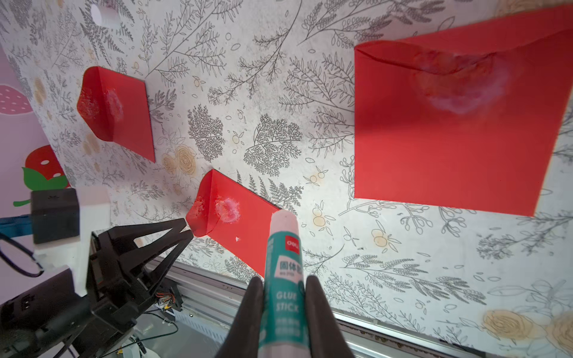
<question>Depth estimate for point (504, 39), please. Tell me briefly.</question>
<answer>The camera's distance to point (504, 39) comes out to 109 millimetres.</answer>
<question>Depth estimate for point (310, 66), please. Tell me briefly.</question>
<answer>The camera's distance to point (310, 66) comes out to 164 millimetres.</answer>
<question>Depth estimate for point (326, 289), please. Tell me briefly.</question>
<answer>The camera's distance to point (326, 289) comes out to 229 millimetres.</answer>
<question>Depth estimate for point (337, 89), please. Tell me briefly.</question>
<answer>The camera's distance to point (337, 89) comes out to 160 millimetres.</answer>
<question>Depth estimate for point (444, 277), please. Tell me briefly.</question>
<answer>The camera's distance to point (444, 277) comes out to 165 millimetres.</answer>
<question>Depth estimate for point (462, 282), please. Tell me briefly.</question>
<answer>The camera's distance to point (462, 282) comes out to 159 millimetres.</answer>
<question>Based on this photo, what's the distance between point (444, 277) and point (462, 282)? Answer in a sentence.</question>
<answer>The segment joining point (444, 277) and point (462, 282) has a length of 12 millimetres.</answer>
